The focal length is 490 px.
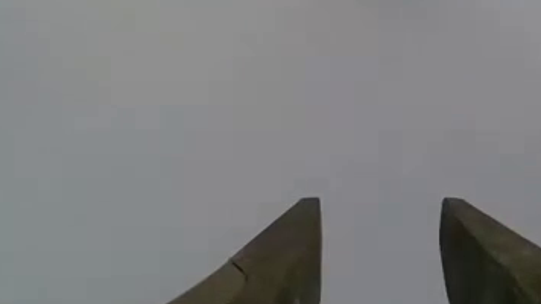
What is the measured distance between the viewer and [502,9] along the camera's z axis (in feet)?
0.923

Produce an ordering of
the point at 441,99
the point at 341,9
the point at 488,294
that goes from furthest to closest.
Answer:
the point at 341,9
the point at 441,99
the point at 488,294

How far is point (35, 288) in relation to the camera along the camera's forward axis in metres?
0.211

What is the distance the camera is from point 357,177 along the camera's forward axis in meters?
0.227

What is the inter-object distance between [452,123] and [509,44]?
0.234 feet

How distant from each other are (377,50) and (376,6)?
0.119ft

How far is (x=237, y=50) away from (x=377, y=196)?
114 mm

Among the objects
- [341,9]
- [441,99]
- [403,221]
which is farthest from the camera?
[341,9]

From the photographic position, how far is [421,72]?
0.258m

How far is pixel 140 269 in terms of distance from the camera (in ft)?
0.693

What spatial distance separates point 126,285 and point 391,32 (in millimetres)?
188

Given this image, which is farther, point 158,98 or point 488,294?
point 158,98

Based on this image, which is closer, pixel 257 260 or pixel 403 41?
pixel 257 260

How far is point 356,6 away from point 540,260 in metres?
0.241

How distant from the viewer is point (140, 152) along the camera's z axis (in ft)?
0.795

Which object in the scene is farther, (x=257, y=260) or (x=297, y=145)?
(x=297, y=145)

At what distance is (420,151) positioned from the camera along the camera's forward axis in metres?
0.232

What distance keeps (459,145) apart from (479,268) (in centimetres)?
16.7

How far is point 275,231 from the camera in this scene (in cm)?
8.7

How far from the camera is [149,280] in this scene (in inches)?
8.20

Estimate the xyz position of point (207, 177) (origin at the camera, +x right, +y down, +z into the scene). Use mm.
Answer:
(-28, 11, 232)

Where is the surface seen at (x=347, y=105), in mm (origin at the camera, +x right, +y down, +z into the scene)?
(40, -24, 249)

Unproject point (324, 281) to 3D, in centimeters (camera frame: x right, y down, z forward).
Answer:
(2.3, 5.3, 20.2)
